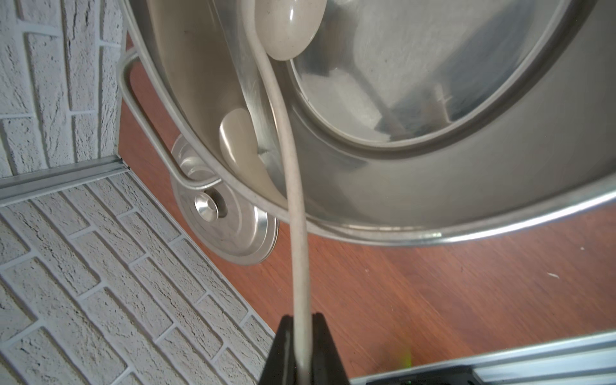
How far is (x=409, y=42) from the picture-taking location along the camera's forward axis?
19.9 cm

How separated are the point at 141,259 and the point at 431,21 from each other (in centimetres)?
62.8

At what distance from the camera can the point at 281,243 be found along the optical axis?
37.7 centimetres

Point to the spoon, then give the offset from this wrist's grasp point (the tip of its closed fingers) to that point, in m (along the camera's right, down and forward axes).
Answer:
[297,233], offset (-0.002, -0.038, -0.017)

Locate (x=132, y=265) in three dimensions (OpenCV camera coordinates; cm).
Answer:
(-37.5, 13.9, 47.3)

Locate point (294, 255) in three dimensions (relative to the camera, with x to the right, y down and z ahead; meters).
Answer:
(-0.003, 0.019, 0.076)

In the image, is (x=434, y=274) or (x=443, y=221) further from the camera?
(x=434, y=274)

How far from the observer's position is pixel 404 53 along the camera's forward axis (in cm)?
20.3

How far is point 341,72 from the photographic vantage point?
233 millimetres

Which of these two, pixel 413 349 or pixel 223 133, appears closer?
pixel 223 133

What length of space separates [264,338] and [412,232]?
1.901 ft

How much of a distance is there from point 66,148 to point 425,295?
2.366 ft

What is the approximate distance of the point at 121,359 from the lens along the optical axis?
1.270 feet

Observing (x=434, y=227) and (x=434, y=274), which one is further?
(x=434, y=274)

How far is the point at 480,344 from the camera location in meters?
0.280

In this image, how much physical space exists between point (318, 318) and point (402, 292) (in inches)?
10.49

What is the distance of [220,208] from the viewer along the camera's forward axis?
1.287 ft

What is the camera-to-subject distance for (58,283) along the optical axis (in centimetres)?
39.2
